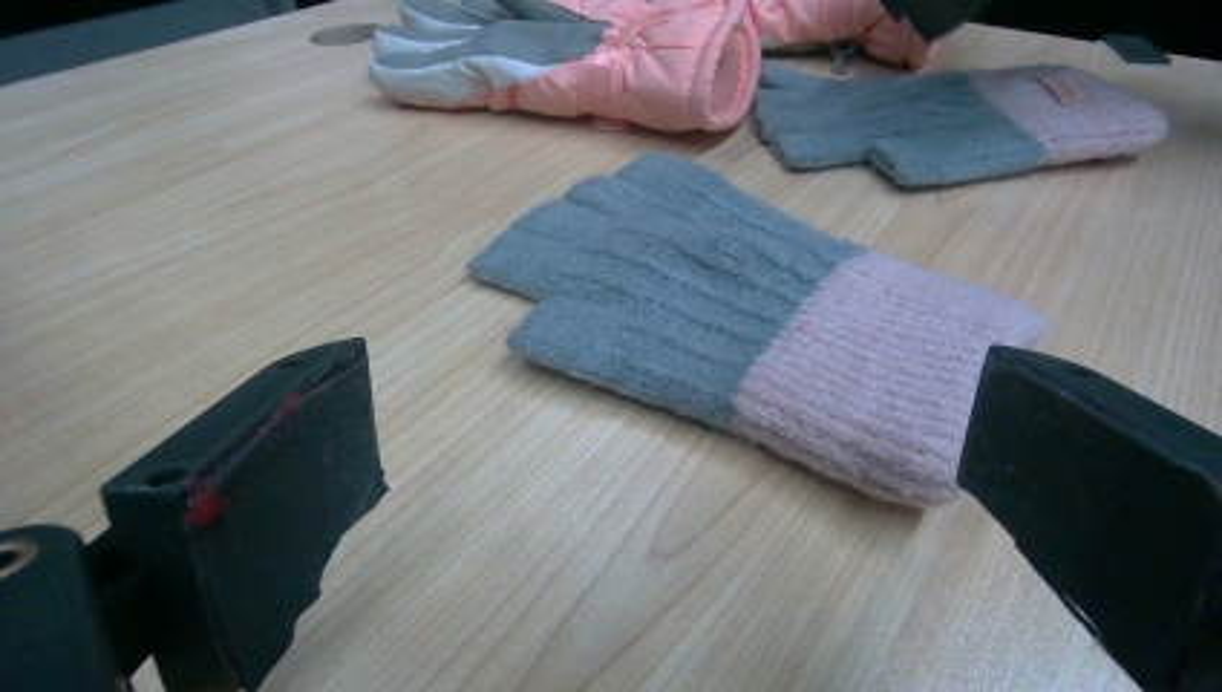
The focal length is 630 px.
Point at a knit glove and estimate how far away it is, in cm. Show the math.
Position in the image: (943, 128)
Edge pixels: (756, 124), (1165, 128)
Size in the image = √((1165 − 756)² + (128 − 124)²) = 409 px
Real size ≈ 16.2 cm
Distance from the camera = focal length × real size ÷ size in the image = 630 × 16.2 ÷ 409 = 25.0 cm
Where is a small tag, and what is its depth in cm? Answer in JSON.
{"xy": [1059, 85], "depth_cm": 27.3}
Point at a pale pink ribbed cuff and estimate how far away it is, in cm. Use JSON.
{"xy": [854, 396], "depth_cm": 14.3}
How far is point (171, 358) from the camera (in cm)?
18.5
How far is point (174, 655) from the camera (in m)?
0.063
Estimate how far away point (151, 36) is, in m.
1.347
